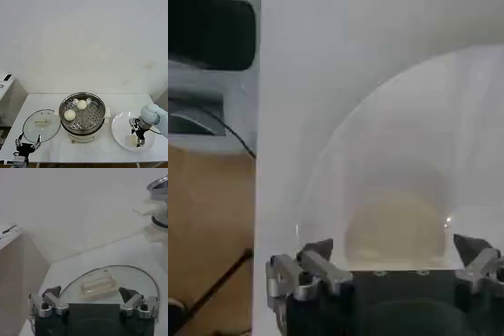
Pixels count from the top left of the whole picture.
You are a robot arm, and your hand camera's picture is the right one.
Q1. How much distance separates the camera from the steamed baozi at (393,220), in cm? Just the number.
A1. 24

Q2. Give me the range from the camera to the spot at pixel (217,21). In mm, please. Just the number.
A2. 722

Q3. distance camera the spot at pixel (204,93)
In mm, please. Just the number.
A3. 829

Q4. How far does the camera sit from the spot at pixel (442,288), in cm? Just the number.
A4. 12

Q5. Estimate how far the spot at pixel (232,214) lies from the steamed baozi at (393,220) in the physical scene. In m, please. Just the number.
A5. 0.96

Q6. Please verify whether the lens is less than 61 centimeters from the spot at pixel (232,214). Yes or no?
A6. No.

